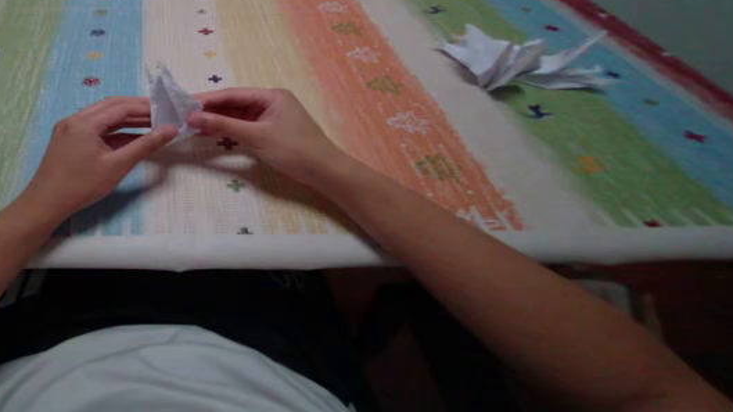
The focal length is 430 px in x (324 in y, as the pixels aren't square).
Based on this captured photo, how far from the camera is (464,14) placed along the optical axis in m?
0.683

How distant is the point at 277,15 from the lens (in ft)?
1.854

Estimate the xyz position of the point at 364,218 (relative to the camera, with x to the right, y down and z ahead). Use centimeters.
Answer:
(-0.2, 1.3, 39.0)

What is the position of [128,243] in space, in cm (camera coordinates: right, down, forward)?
(-18.3, 5.4, 34.9)

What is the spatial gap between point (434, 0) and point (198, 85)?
43.9cm

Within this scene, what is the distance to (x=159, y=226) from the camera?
36.2 centimetres

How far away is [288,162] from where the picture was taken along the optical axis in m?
0.363

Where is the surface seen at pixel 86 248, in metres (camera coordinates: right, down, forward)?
(-0.213, 0.061, 0.333)

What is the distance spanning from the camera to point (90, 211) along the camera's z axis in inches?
13.49

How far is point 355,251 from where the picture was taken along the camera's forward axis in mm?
424

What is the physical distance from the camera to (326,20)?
1.931 feet

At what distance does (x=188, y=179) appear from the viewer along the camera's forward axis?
39.4 centimetres

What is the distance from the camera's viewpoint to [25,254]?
287 millimetres
